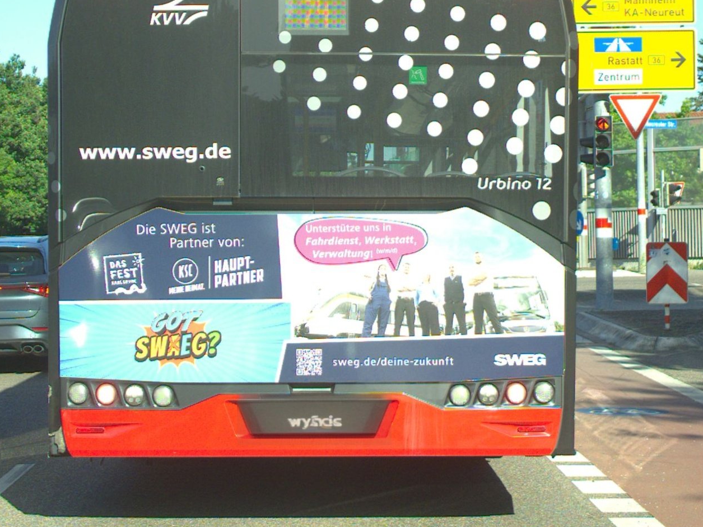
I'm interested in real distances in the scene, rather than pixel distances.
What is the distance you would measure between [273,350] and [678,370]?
1138cm

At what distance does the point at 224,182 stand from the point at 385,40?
1.01 m

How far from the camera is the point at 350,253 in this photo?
9375mm

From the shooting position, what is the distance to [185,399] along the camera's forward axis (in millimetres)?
9085

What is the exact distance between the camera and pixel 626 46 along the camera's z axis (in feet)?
100

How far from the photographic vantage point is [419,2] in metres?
8.96

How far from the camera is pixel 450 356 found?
9.09m

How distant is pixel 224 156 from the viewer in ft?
29.7

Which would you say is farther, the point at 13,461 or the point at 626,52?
the point at 626,52

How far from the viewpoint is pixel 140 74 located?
905 cm

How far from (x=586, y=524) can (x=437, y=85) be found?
7.94 feet

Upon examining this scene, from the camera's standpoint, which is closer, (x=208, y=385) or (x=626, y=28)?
(x=208, y=385)

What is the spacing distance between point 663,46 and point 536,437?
2225 cm

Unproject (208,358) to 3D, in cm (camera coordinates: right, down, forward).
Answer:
(-68, 44, 905)

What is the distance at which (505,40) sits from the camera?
29.7 ft

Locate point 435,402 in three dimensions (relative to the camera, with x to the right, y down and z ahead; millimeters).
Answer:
(398, 651, 9066)

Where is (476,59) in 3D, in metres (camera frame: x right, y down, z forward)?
(0.59, -0.95, 9.00)

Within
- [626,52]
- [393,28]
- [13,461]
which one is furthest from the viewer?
[626,52]

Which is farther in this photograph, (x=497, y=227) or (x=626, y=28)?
(x=626, y=28)

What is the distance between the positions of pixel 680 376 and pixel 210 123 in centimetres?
1091

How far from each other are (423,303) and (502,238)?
487mm

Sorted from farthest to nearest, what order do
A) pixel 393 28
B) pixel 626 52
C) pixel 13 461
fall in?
pixel 626 52 > pixel 13 461 > pixel 393 28

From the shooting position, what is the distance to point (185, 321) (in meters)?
9.06
